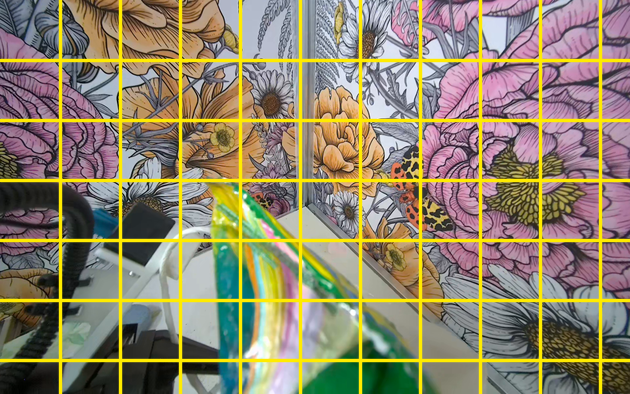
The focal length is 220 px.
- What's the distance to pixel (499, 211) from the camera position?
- Pixel (499, 211) sits about 32.1 centimeters away.
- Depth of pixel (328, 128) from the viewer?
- Looks like 57.8 centimeters.
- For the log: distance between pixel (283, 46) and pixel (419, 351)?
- 66.3 centimeters or so.
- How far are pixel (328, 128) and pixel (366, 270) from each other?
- Close to 35.4 centimeters.
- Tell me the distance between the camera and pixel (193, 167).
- Roughly 52.1 centimeters from the viewpoint.
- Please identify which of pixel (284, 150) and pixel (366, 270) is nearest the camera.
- Looks like pixel (366, 270).
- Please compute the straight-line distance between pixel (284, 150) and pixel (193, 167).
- The distance is about 24.8 centimeters.
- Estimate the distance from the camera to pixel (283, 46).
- Pixel (283, 46) sits about 50.8 centimeters away.
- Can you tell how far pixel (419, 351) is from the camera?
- 41.0 centimeters, roughly.
